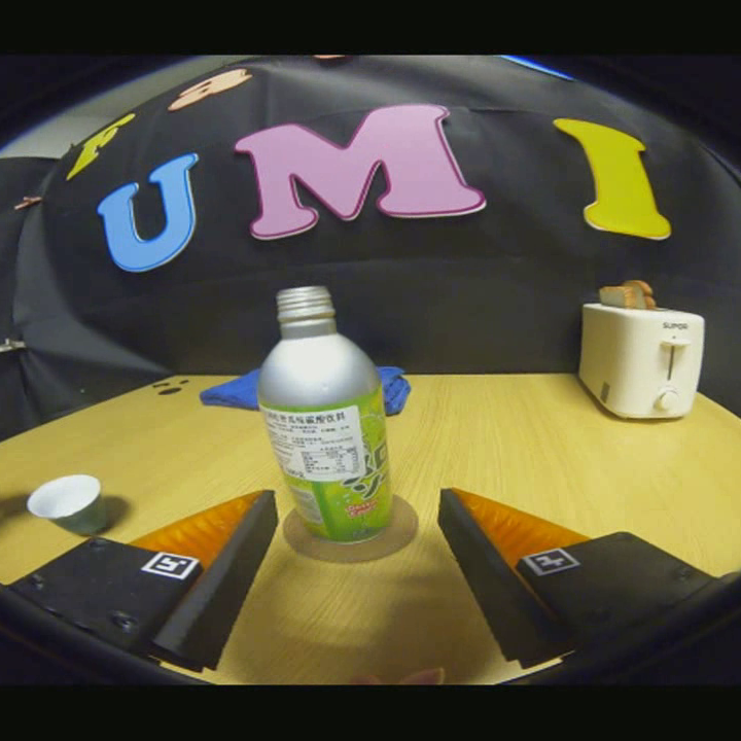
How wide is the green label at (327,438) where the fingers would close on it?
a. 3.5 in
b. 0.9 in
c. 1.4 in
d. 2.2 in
d

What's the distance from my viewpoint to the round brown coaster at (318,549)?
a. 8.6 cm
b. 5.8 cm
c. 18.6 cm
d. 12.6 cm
c

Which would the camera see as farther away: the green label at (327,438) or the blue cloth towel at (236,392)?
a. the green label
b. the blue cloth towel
b

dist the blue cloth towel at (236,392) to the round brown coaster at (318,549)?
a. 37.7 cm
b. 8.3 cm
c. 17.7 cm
a

